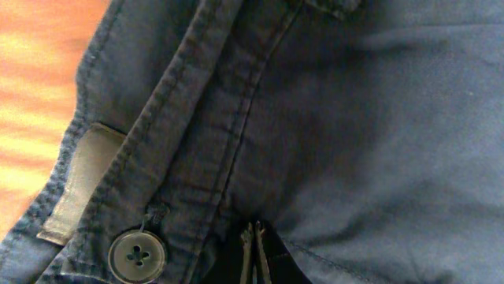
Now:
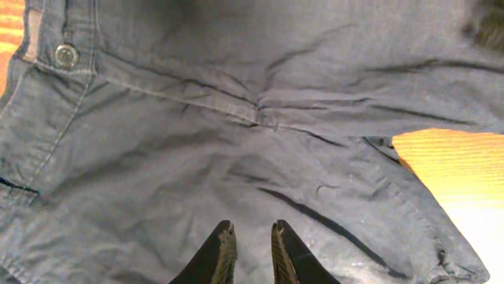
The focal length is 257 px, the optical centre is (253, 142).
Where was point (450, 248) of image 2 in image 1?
out of view
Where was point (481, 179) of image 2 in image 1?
out of view
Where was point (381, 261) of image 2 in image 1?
out of view
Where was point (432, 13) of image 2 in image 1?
out of view
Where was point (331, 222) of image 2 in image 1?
out of view
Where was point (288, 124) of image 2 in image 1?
out of view
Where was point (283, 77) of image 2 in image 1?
out of view
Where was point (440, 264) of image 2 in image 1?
out of view
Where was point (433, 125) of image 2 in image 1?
out of view
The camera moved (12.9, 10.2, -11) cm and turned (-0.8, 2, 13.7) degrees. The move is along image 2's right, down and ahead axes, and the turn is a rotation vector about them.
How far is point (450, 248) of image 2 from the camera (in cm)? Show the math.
Match in image 1: out of view, so can't triangulate
Estimated depth ≈ 33.0 cm
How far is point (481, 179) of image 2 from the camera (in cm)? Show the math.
Match in image 1: out of view, so can't triangulate
Estimated depth ≈ 32.5 cm
